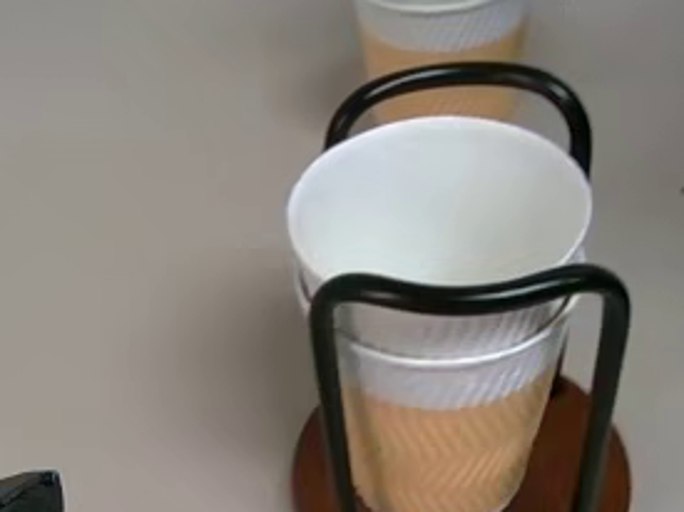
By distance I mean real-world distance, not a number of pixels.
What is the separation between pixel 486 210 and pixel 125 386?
0.475 ft

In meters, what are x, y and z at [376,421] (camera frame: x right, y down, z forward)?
(0.009, 0.042, 0.248)

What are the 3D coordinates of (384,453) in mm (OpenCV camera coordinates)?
(11, 53, 258)

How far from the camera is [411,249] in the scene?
0.272 m

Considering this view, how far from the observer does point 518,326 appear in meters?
0.225

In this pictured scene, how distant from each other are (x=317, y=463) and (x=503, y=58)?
0.180m

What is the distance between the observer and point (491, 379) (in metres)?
0.234

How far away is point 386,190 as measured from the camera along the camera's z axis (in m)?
0.267

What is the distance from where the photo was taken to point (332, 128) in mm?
266

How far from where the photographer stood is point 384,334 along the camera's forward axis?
0.741ft

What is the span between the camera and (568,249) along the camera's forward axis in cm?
23.2

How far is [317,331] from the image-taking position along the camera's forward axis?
224 mm

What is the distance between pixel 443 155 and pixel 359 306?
0.203 feet

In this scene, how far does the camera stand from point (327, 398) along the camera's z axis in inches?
9.43

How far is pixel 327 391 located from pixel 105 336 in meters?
0.144

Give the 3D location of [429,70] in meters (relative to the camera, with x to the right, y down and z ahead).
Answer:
(0.022, -0.048, 0.269)

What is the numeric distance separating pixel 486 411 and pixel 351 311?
4.5 cm
